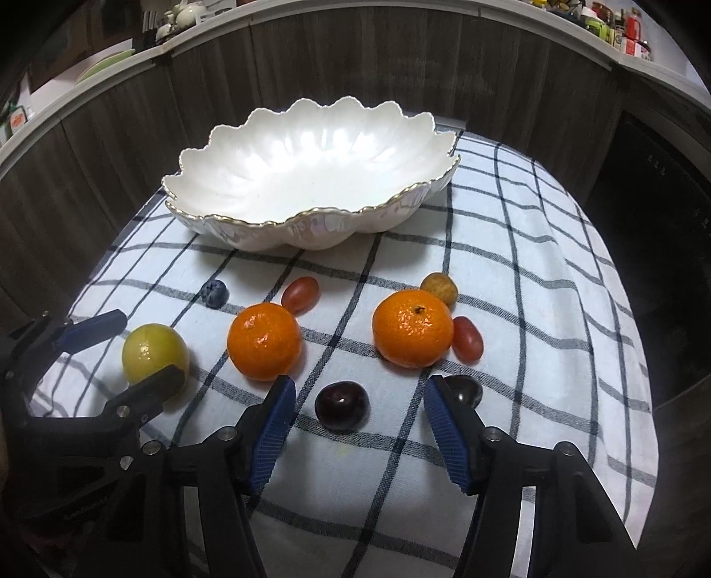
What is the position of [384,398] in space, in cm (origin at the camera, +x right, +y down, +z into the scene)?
(1.4, 5.2, 14.9)

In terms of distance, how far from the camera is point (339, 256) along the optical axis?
0.216m

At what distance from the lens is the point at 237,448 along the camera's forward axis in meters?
0.068

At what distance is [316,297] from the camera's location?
7.59 inches

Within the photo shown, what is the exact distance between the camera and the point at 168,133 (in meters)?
0.654

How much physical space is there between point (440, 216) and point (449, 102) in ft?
1.767

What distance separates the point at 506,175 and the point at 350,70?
53.9 centimetres

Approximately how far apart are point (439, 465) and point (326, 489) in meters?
0.061

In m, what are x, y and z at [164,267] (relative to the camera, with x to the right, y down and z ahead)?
(-0.191, -0.038, 0.218)

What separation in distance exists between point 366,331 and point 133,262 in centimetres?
27.0

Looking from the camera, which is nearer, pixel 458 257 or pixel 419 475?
pixel 419 475

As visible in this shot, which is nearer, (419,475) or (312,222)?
(419,475)

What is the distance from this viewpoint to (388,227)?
0.193 metres

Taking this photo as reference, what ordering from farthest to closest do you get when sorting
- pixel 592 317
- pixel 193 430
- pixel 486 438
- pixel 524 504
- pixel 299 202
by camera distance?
1. pixel 299 202
2. pixel 592 317
3. pixel 193 430
4. pixel 524 504
5. pixel 486 438

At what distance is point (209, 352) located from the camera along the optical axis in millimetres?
168

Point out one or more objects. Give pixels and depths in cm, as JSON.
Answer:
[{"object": "dark plum", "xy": [342, 405], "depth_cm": 12.8}]

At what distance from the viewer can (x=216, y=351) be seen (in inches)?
6.61

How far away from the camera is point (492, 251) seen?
0.691 feet
